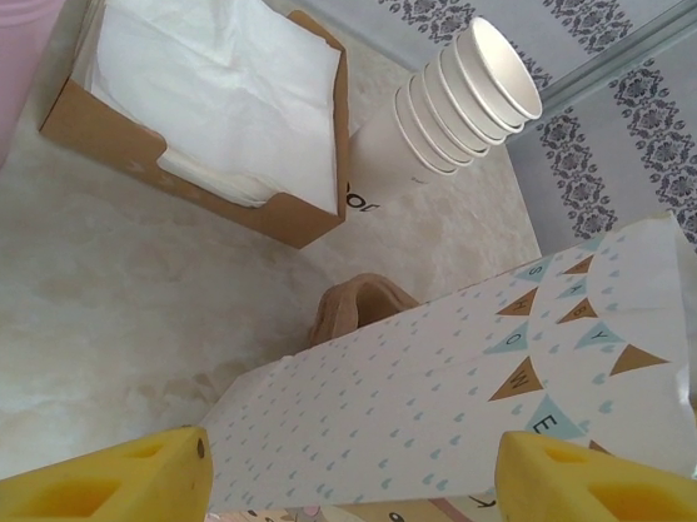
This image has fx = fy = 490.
Of the spot at pixel column 563, row 465 and the spot at pixel column 481, row 394, which is a longer way from the camera? the spot at pixel column 481, row 394
how far is it the spot at pixel column 177, row 83 to the spot at pixel column 640, row 198
Use cm. 70.9 cm
What's the camera depth reading for the spot at pixel column 640, row 198 in cm? 75.7 cm
For this image, determine the depth of the spot at pixel column 194, row 409. Use cm. 30.6 cm
I'd like the distance from the camera to the spot at pixel column 524, row 364. Use cm. 13.9 cm
